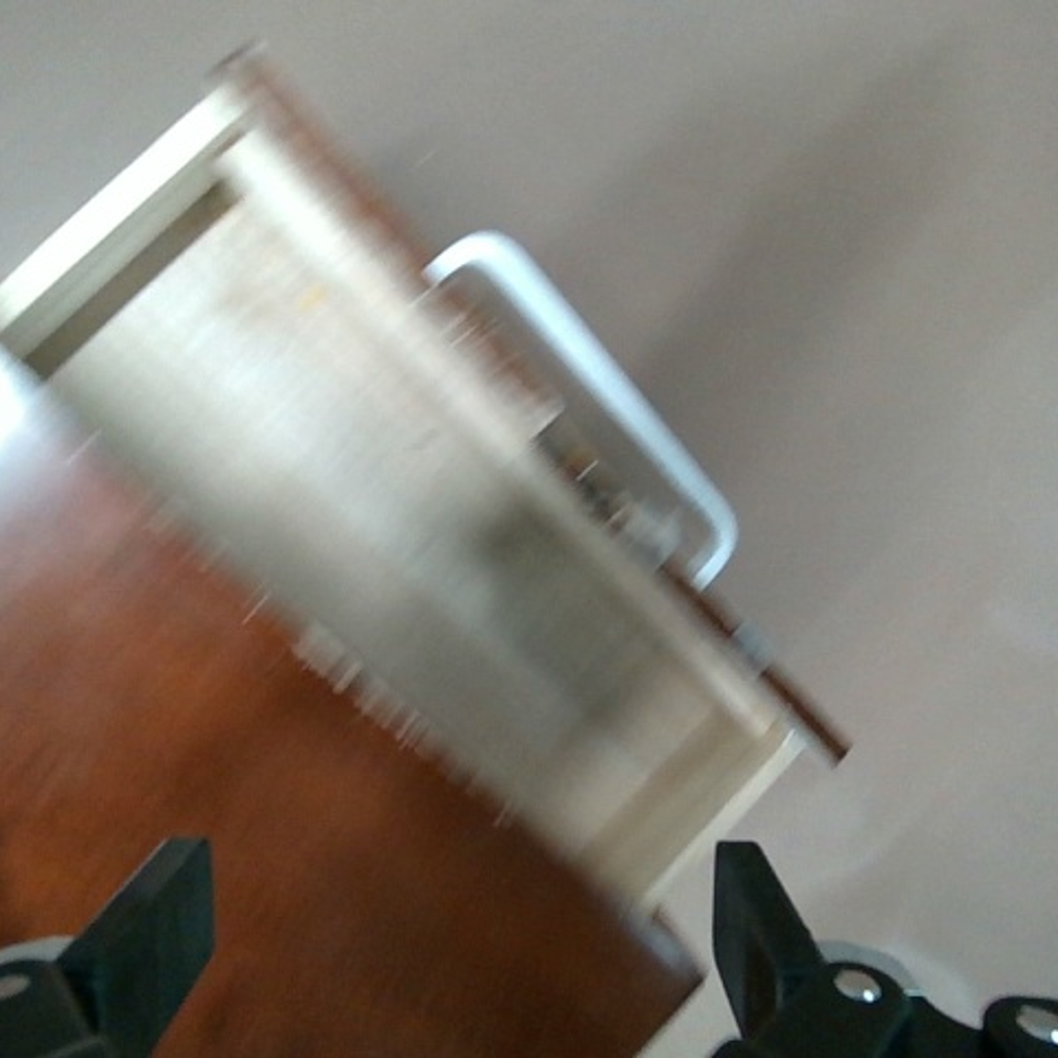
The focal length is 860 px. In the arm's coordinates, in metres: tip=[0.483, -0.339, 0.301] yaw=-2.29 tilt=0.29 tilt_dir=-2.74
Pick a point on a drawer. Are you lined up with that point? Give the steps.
Drawer: pixel (422, 505)
Going straight down, the gripper lands at: (366, 592)
Offset right in the image: about 0.025 m
Offset up in the image: about 0.035 m
Image right, in the arm's axes = (cos(yaw), sin(yaw)) = (cos(-2.29), sin(-2.29)) = (-0.659, -0.752)
Image up, in the arm's axes = (-sin(yaw), cos(yaw)) = (0.752, -0.659)
Move = offset right * image right + offset up * image up = 0.025 * (-0.659, -0.752) + 0.035 * (0.752, -0.659) = (0.010, -0.042) m
Goal = tip + move = (0.483, -0.339) + (0.010, -0.042) = (0.493, -0.381) m
Distance to move = sqrt(0.010^2 + (-0.042)^2) = 0.043 m
Lined up (within 0.02 m)? 0.043 >= 0.02, so no
